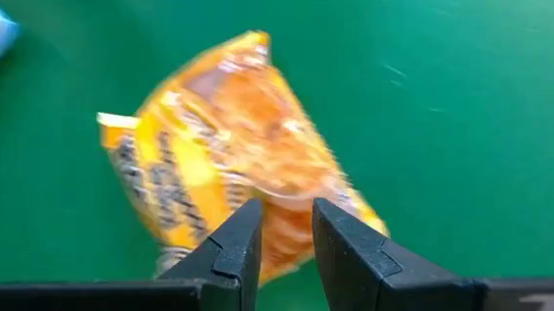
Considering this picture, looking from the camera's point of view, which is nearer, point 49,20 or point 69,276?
point 69,276

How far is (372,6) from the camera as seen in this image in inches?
8.38

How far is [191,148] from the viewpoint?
0.165m

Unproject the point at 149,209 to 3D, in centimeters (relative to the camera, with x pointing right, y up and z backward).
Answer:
(-6.6, -2.8, -16.1)

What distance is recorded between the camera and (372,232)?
0.079 meters

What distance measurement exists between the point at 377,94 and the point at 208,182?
0.113 meters

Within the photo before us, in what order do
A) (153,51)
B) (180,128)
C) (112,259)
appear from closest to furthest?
(180,128), (112,259), (153,51)

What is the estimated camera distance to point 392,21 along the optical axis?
0.679 ft

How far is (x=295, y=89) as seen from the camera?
0.207 m

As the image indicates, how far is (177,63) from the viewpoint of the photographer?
22.9 cm

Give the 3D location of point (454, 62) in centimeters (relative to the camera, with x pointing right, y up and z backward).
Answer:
(10.4, 5.5, -19.2)

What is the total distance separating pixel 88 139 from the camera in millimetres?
226

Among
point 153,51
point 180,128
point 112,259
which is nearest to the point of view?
point 180,128

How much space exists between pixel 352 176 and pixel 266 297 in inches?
3.29

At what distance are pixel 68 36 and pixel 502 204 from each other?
0.327m

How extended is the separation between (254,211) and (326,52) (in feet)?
0.489

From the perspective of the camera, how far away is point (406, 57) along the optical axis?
0.199 metres

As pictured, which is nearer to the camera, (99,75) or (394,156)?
(394,156)

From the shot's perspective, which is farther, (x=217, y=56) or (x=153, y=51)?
(x=153, y=51)

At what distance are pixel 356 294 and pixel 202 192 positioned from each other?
0.104m

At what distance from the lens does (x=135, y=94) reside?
23.0 cm

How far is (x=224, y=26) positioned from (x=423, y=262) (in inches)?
8.39

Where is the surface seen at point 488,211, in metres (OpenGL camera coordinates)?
(0.108, -0.029, -0.167)
